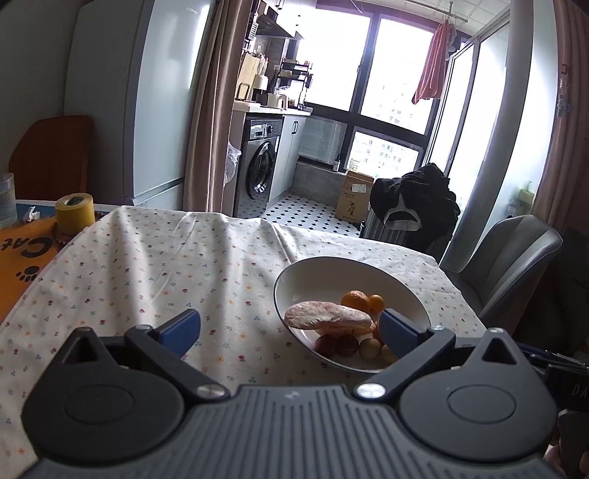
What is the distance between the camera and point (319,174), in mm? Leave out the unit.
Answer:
2751
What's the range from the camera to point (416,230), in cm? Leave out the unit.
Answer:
115.5
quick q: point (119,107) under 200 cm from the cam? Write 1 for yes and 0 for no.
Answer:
1
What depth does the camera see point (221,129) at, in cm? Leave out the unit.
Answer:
117.9
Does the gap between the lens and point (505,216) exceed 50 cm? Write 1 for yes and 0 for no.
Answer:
1
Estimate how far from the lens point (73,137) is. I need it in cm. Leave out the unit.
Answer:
71.6
